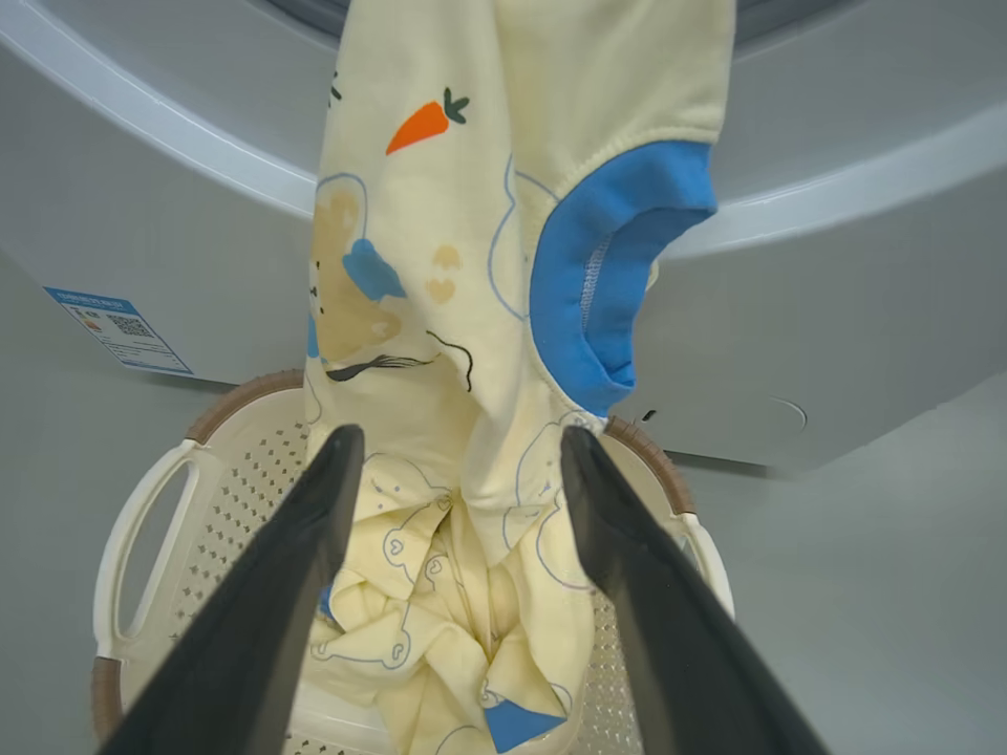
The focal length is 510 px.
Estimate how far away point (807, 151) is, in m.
0.202
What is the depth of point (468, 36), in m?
0.170
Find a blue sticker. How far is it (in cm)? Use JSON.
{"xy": [121, 331], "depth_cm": 38.6}
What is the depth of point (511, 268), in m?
0.205
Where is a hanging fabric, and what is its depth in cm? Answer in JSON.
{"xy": [440, 316], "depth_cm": 20.4}
